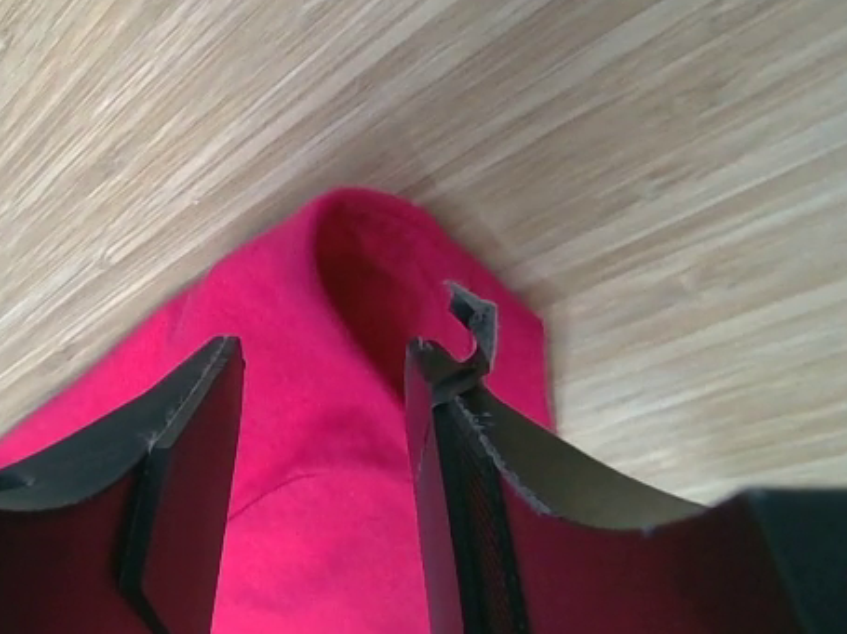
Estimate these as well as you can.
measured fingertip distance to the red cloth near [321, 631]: 13.5 cm.
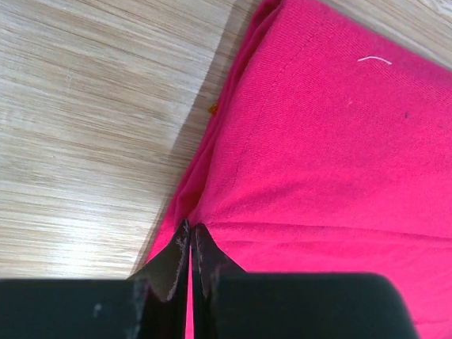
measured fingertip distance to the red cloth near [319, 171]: 7.1 cm.
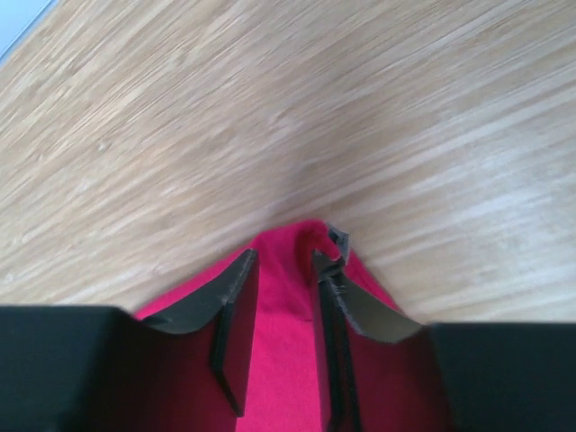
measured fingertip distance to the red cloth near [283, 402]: 9.3 cm.
